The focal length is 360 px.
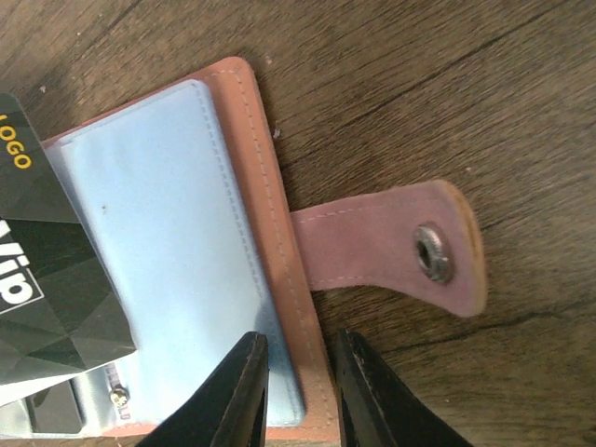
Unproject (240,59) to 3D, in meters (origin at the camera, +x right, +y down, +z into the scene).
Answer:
(-0.014, -0.042, 0.091)

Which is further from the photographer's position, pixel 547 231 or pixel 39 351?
pixel 39 351

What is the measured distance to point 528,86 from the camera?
0.243ft

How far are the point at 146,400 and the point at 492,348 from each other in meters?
0.101

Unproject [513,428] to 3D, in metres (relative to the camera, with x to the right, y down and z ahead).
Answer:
(0.052, 0.049, 0.086)

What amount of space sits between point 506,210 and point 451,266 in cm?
1.7

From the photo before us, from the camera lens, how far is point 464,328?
8.6 centimetres

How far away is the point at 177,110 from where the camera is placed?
0.304 feet

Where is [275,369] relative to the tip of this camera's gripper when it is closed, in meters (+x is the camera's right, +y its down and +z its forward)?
(-0.007, 0.004, 0.001)

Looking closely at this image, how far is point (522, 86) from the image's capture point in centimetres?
7.4

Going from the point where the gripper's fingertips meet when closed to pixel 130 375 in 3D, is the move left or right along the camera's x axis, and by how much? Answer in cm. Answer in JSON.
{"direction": "left", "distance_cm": 5.4}

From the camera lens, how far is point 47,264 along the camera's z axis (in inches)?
4.26

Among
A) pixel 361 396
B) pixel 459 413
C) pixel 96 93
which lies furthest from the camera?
pixel 96 93

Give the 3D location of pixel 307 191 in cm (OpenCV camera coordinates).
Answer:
(0.3, -0.8, 9.3)

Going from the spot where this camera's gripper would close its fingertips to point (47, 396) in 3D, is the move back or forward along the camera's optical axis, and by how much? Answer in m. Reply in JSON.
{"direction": "forward", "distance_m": 0.025}

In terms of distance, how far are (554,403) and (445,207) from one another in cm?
5.2

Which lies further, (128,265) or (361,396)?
(128,265)

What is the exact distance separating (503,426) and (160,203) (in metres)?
0.103

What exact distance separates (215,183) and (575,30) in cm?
8.3

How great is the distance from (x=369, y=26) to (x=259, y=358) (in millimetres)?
79

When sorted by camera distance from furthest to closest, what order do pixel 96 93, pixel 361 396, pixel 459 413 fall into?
pixel 96 93 → pixel 459 413 → pixel 361 396

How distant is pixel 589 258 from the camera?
2.98 inches

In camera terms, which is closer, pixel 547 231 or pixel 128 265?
pixel 547 231

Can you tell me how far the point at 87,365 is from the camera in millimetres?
112

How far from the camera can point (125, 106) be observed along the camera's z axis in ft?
0.337

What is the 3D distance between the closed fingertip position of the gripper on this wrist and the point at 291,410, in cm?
1.6

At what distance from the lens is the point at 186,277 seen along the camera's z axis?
9.9 cm
